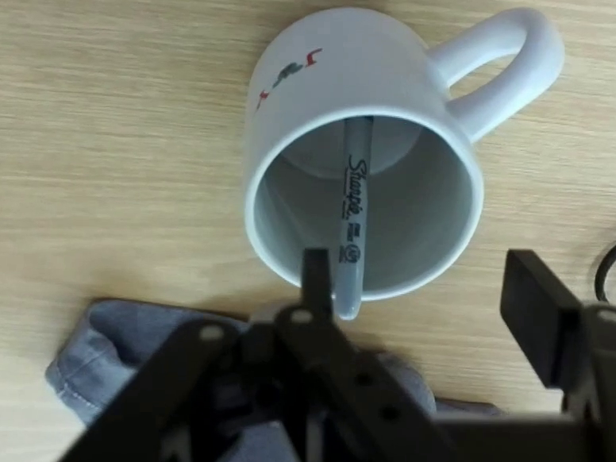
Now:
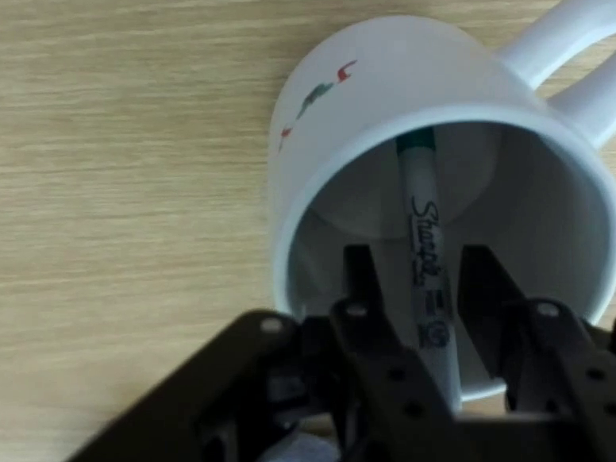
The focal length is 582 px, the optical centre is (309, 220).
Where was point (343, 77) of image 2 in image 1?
[310, 62]
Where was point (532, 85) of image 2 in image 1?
[447, 85]
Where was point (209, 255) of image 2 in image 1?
[188, 174]
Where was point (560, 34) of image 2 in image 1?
[471, 49]
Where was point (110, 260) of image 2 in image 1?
[106, 169]
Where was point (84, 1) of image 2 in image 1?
out of view
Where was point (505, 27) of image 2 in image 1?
[442, 27]
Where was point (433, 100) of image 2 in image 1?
[366, 97]
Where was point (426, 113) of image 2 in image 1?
[366, 106]
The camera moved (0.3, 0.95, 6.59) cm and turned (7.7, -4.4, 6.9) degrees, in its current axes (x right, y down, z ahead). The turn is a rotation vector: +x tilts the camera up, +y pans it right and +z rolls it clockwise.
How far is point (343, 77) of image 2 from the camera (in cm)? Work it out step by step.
In image 1: (310, 62)
Lens distortion: small
Without the rotation = (310, 62) rotated by (-7.7, 4.4, -6.9) degrees = (340, 141)
Shift in y = 141 - 77 = 64 px
Pixels from centre = 141 - 220 = -79 px
Depth = (focal length × move down - pixels from centre × move ahead) / shift = (582 × 0.95 - (-79) × 6.59) / 64 = (552.9 - (-520.61)) / 64 = 1073.51 / 64 = 16.8 cm
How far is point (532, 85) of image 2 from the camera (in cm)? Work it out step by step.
In image 1: (447, 85)
Lens distortion: small
Without the rotation = (447, 85) rotated by (-7.7, 4.4, -6.9) degrees = (479, 145)
Shift in y = 145 - 85 = 60 px
Pixels from centre = 145 - 220 = -75 px
Depth = (focal length × move down - pixels from centre × move ahead) / shift = (582 × 0.95 - (-75) × 6.59) / 60 = (552.9 - (-494.25)) / 60 = 1047.15 / 60 = 17.5 cm
